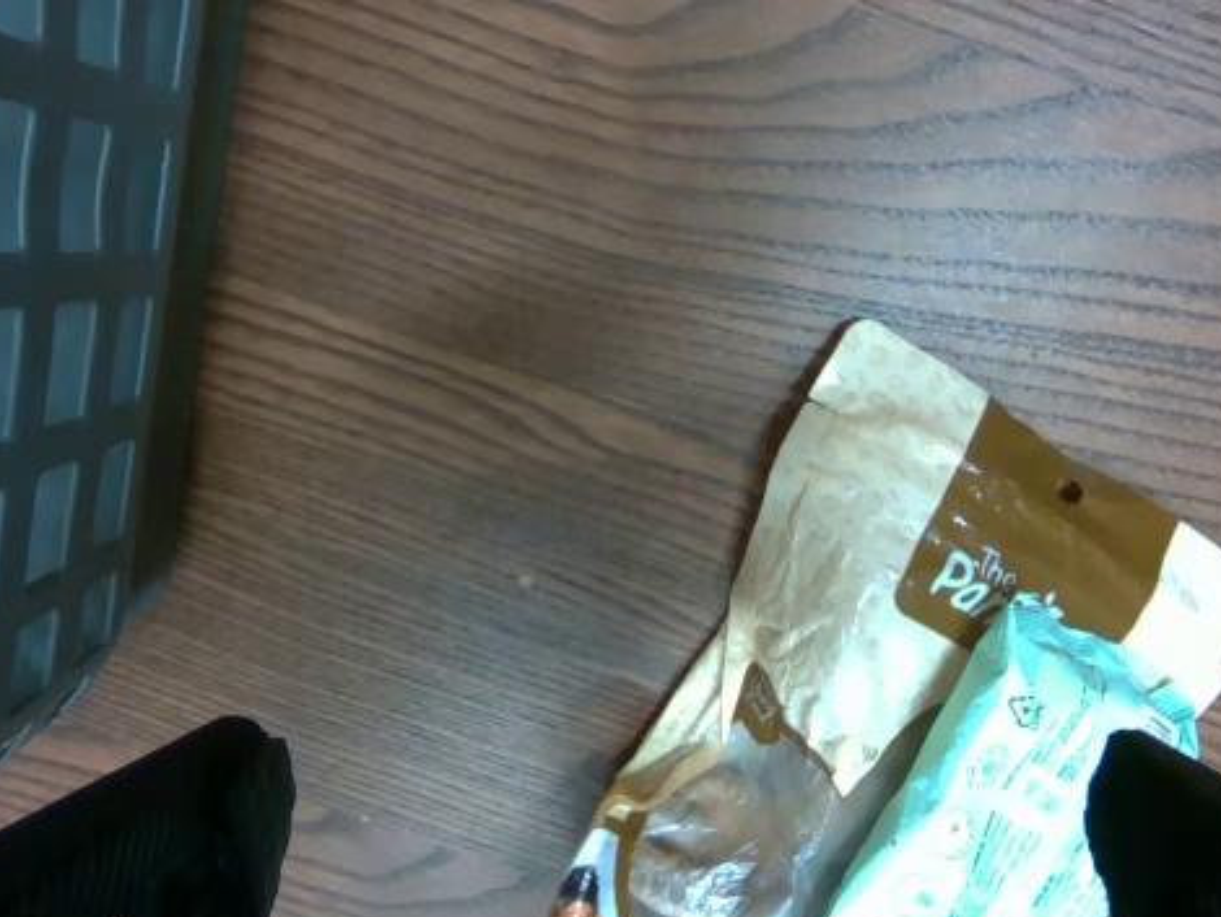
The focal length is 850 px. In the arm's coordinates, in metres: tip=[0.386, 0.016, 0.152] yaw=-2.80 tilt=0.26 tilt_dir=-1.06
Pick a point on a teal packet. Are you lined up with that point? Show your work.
Teal packet: pixel (972, 861)
Where the gripper would land: (699, 481)
Offset right in the image ≈ 0.072 m
Offset up in the image ≈ -0.086 m
Image right, in the arm's axes = (cos(yaw), sin(yaw)) = (cos(-2.80), sin(-2.80)) = (-0.942, -0.335)
Image up, in the arm's axes = (-sin(yaw), cos(yaw)) = (0.335, -0.942)
Move = offset right * image right + offset up * image up = 0.072 * (-0.942, -0.335) + (-0.086) * (0.335, -0.942) = (-0.097, 0.057) m
Goal = tip + move = (0.386, 0.016) + (-0.097, 0.057) = (0.289, 0.073) m
Length of the move = sqrt((-0.097)^2 + 0.057^2) = 0.113 m
Lined up (within 0.02 m)? 0.113 >= 0.02, so no
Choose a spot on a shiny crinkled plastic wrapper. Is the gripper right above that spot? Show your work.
Shiny crinkled plastic wrapper: pixel (931, 518)
Where the gripper would land: (699, 481)
Offset right in the image ≈ 0.061 m
Offset up in the image ≈ -0.002 m
Image right, in the arm's axes = (cos(yaw), sin(yaw)) = (cos(-2.80), sin(-2.80)) = (-0.942, -0.335)
Image up, in the arm's axes = (-sin(yaw), cos(yaw)) = (0.335, -0.942)
Move = offset right * image right + offset up * image up = 0.061 * (-0.942, -0.335) + (-0.002) * (0.335, -0.942) = (-0.058, -0.019) m
Goal = tip + move = (0.386, 0.016) + (-0.058, -0.019) = (0.328, -0.003) m
Length of the move = sqrt((-0.058)^2 + (-0.019)^2) = 0.061 m
Lined up (within 0.02 m)? 0.061 >= 0.02, so no
